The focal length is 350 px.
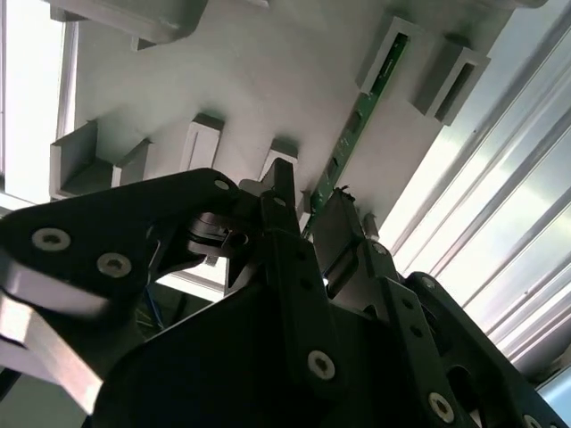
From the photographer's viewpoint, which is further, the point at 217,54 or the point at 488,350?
the point at 217,54

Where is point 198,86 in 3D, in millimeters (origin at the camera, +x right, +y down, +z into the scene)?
(-48, -71, 199)

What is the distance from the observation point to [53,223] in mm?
68

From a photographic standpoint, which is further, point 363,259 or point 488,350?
point 363,259

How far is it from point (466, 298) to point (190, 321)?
0.276 m

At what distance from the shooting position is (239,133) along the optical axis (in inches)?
8.33

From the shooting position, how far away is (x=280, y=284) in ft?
0.253

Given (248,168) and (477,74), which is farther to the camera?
(248,168)

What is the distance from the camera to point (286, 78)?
7.64 inches

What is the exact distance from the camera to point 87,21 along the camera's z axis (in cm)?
18.4

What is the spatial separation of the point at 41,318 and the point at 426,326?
0.083 m

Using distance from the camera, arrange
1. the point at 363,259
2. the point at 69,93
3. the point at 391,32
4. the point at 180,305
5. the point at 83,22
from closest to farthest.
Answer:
the point at 363,259
the point at 391,32
the point at 83,22
the point at 69,93
the point at 180,305

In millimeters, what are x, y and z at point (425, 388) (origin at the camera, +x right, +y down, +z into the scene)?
(27, 34, 68)

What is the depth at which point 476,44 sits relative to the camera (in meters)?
0.181

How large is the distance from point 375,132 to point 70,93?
0.185 m

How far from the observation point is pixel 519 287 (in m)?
0.274

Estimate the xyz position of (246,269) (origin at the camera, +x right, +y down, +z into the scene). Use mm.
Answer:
(-11, 17, 104)

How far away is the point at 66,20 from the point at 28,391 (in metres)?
1.414

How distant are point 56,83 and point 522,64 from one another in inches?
10.53

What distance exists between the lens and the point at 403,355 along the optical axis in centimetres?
7.5

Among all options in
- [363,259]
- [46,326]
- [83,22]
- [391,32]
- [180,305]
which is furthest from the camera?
[180,305]

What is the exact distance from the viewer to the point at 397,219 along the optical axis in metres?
0.248

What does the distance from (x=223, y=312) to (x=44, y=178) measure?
235 millimetres
